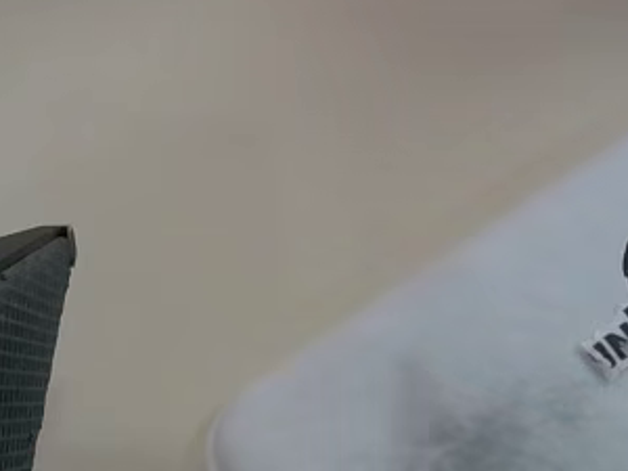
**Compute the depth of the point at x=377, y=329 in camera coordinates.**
About 0.150 meters.

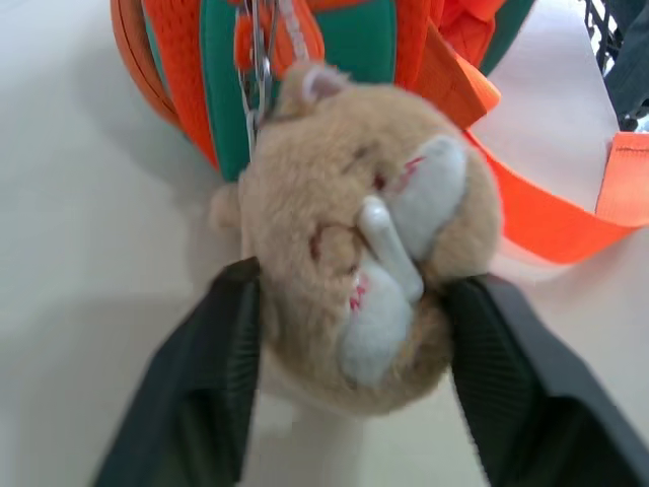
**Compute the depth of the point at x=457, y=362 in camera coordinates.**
About 0.085 meters.

